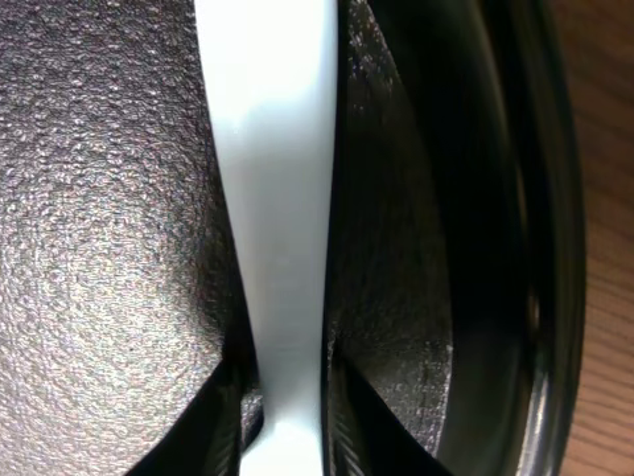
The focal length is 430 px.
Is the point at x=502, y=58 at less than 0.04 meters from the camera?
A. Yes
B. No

B. No

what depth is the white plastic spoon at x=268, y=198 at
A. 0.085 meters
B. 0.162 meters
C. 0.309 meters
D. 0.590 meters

A. 0.085 meters

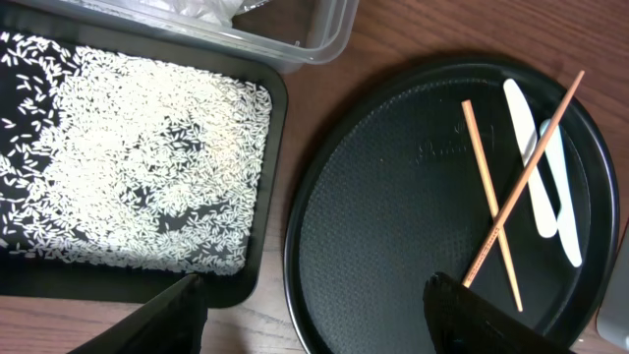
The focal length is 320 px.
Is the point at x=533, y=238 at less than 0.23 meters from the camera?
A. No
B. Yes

A. No

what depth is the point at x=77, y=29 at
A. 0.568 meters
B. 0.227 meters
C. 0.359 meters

B. 0.227 meters

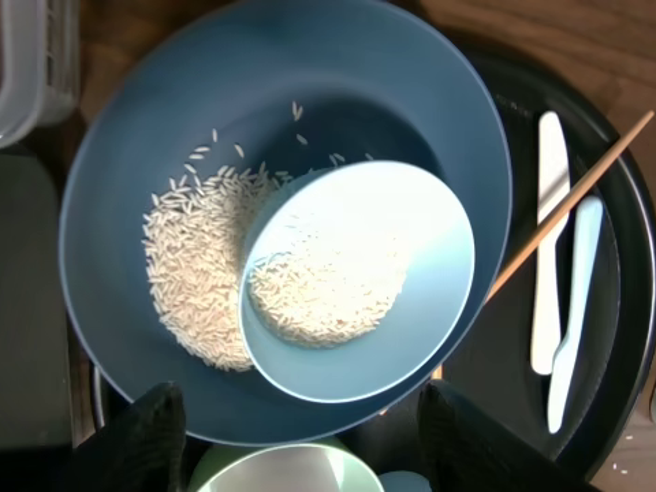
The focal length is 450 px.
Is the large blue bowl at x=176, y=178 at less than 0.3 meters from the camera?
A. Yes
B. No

A. Yes

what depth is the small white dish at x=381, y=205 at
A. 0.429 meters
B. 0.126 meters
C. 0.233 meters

C. 0.233 meters

